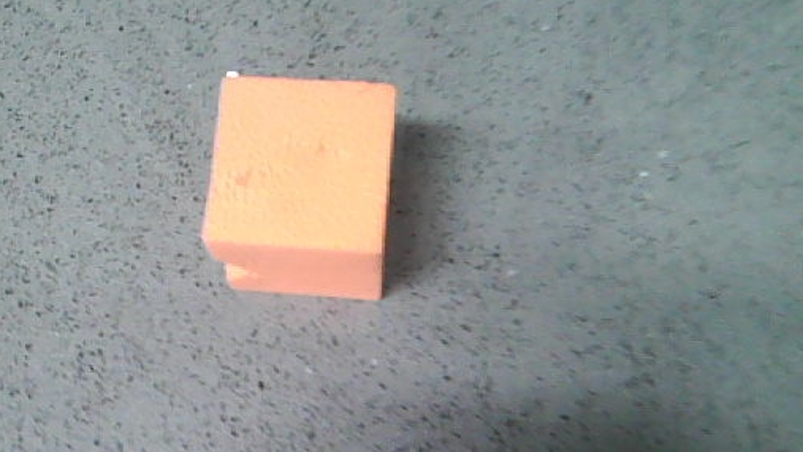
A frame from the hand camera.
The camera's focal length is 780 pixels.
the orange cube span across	5.8 cm
